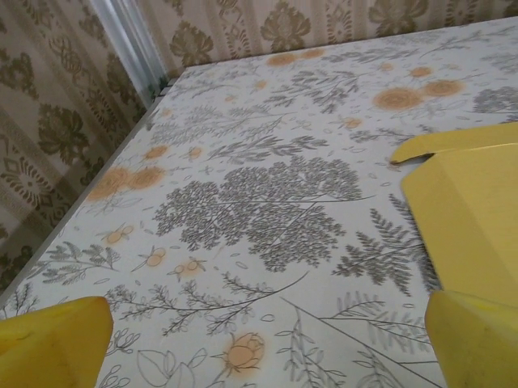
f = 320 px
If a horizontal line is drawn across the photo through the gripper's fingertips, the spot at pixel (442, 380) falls below it.
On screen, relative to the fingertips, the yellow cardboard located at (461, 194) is higher.
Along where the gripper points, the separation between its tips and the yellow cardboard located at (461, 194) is 9.3 cm.
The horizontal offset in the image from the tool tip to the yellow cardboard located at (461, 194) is 11.3 cm right.
